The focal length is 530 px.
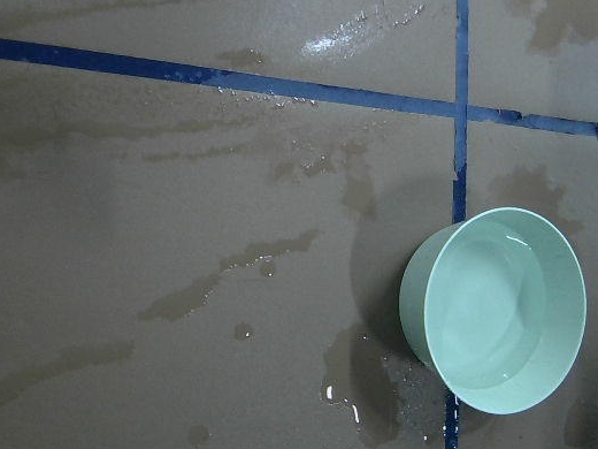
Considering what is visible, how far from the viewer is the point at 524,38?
1.238 feet

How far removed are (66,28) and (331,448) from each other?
276 millimetres

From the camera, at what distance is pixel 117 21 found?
27.5 centimetres

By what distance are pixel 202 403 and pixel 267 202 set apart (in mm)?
116

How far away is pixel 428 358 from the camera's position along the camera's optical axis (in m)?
0.31

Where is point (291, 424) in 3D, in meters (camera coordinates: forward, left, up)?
(0.313, 0.004, -0.115)

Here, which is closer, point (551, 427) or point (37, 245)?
point (37, 245)

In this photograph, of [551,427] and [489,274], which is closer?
[489,274]

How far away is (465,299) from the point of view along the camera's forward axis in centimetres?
34.9

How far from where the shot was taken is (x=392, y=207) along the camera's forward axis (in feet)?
1.11

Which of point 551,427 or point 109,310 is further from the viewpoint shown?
point 551,427

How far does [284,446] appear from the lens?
31.1 cm

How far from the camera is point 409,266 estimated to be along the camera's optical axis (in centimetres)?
33.2

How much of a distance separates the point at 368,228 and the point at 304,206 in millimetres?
45

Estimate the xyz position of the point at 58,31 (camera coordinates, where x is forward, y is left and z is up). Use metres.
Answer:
(0.264, 0.122, 0.098)

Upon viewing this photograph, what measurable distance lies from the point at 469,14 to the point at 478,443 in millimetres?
287

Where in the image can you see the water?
(490, 306)

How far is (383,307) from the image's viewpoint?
335 millimetres
